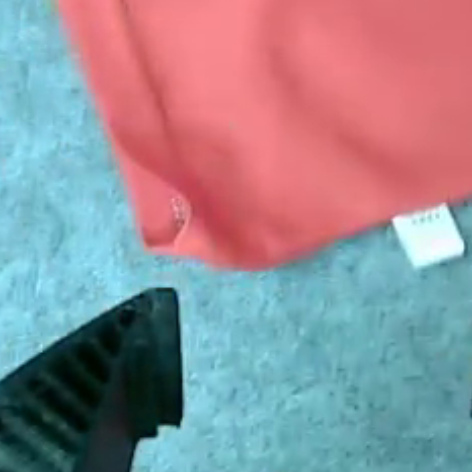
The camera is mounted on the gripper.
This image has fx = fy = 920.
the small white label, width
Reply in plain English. That'd be about 0.017m.
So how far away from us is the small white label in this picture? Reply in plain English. Maybe 0.257m.
